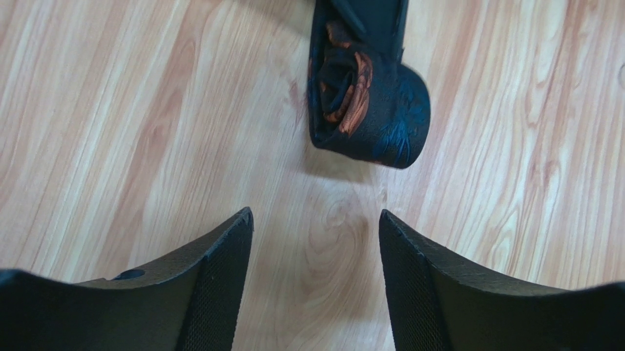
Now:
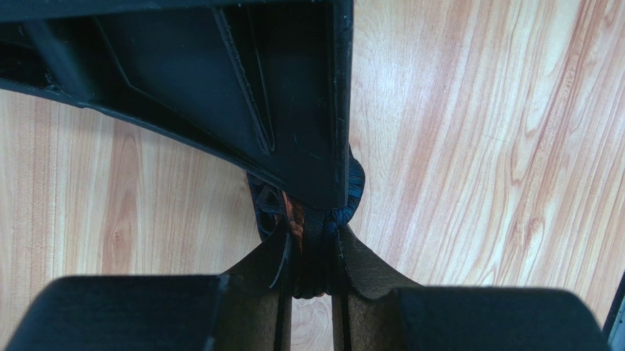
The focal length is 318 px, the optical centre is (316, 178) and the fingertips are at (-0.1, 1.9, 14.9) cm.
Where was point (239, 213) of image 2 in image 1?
[279, 123]
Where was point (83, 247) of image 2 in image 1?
[118, 139]
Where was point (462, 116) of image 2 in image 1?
[482, 62]
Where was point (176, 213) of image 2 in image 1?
[219, 115]
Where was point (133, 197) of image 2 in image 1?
[181, 95]
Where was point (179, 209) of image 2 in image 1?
[223, 112]
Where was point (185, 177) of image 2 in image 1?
[234, 83]
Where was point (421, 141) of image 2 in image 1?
[448, 78]
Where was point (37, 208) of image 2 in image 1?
[84, 94]
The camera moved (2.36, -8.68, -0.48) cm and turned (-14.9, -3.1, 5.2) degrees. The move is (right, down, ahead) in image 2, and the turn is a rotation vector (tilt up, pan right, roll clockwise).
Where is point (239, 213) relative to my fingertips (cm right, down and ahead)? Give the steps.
In image 1: (279, 123)
Lens distortion: small
Without the rotation = (279, 123) rotated by (14.9, 3.1, -5.2) degrees = (285, 36)
Disparity in y = 36 - 213 = -177 px
Pixels from centre = 36 - 178 = -142 px
Depth = (focal length · move down - pixels from centre · move ahead) / disparity = (318 · (-8.68) - (-142) · (-0.48)) / (-177) = (-2760.24 - 68.16) / (-177) = -2828.4 / (-177) = 16.0 cm
Right of the camera = (x - centre x) · depth / focal length = (239 - 316) · 16.0 / 318 = -3.9 cm
Down from the camera = (y - centre y) · depth / focal length = (213 - 178) · 16.0 / 318 = 1.8 cm
Offset = (right, down, depth) - fingertips = (-3.9, 1.8, 16.0) - (-0.1, 1.9, 14.9) = (-3.8, -0.1, 1.1) cm
Between the fingers? maybe
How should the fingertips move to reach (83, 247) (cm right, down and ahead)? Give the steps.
In image 1: (118, 139)
Lens distortion: small
Without the rotation = (118, 139) rotated by (14.9, 3.1, -5.2) degrees = (124, 72)
Disparity in y = 72 - 247 = -175 px
Pixels from centre = 72 - 178 = -106 px
Depth = (focal length · move down - pixels from centre · move ahead) / disparity = (318 · (-8.68) - (-106) · (-0.48)) / (-175) = (-2760.24 - 50.88) / (-175) = -2811.12 / (-175) = 16.1 cm
Right of the camera ≈ -12.0 cm
Down from the camera ≈ 3.6 cm
Offset = (right, down, depth) - fingertips = (-12.0, 3.6, 16.1) - (-0.1, 1.9, 14.9) = (-11.9, 1.7, 1.2) cm
Between the fingers? no
